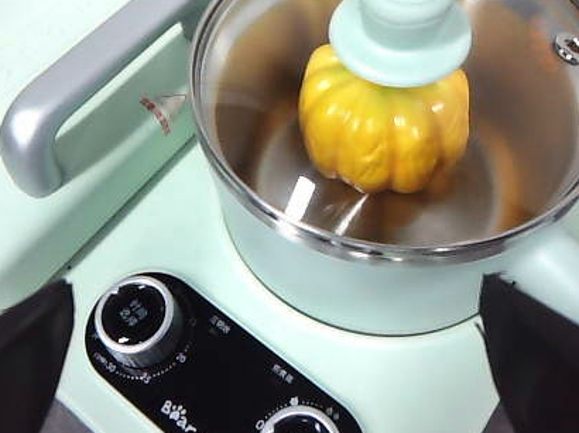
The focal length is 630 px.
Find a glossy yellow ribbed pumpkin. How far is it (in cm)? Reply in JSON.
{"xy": [379, 137], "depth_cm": 27.8}
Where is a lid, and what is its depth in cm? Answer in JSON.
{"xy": [541, 66], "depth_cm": 25.8}
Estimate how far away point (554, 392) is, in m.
0.094
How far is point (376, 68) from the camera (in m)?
0.218
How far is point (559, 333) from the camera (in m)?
0.096
